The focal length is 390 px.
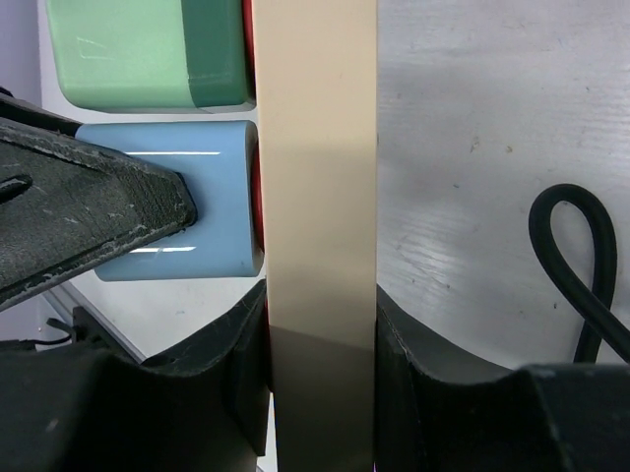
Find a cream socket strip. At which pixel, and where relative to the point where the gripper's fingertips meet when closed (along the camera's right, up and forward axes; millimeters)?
(315,197), offset (0, 29, -53)

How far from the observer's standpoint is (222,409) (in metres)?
0.066

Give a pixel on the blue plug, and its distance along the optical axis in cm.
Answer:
[221,187], 9.9 cm

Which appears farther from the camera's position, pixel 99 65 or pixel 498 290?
pixel 498 290

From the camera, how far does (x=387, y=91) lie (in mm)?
198

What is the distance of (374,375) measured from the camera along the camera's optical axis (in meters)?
0.107

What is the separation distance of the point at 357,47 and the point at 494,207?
0.109 meters

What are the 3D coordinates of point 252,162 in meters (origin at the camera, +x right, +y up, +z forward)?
(-0.018, 0.021, 0.101)

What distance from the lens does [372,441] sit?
108 mm

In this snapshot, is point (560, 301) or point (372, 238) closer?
point (372, 238)

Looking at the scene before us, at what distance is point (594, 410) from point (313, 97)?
0.266ft

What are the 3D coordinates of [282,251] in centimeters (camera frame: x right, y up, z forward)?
(-1.0, -0.2, 9.9)

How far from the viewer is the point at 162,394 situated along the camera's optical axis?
4.6 cm

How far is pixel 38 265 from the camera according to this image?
0.295ft

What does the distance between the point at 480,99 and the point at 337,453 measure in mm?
151

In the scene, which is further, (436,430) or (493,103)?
(493,103)

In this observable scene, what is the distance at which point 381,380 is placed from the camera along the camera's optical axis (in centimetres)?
9.9

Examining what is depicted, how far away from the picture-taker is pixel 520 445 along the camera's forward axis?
38 mm

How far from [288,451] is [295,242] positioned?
0.060 metres
